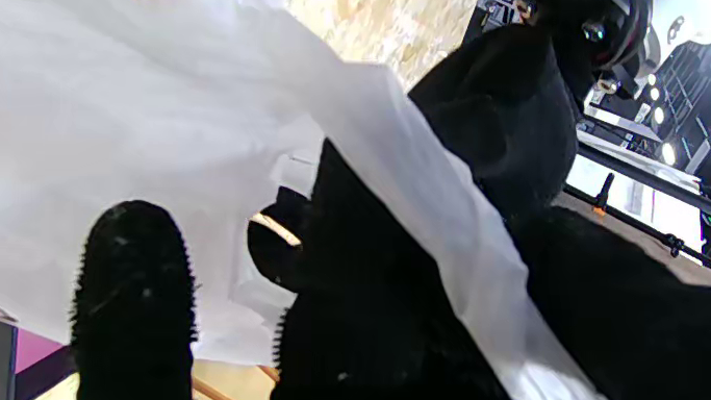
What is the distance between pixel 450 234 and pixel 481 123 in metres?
0.10

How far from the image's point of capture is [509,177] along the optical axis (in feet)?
0.62

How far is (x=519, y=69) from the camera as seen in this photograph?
0.20m

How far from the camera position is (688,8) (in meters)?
0.20

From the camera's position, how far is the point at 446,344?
0.09 metres

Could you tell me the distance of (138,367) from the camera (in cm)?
10.0

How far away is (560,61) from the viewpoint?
0.22 meters

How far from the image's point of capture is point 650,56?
0.21 metres

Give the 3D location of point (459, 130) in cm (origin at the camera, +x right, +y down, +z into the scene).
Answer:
(3.4, -2.2, 18.1)

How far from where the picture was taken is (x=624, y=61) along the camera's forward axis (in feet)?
0.69

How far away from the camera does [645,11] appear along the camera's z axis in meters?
0.19

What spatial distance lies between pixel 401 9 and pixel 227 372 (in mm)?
440

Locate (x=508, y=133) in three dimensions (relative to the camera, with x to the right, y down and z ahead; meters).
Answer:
(0.051, -0.022, 0.184)

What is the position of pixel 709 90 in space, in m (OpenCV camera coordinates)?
(2.310, -0.729, 3.418)
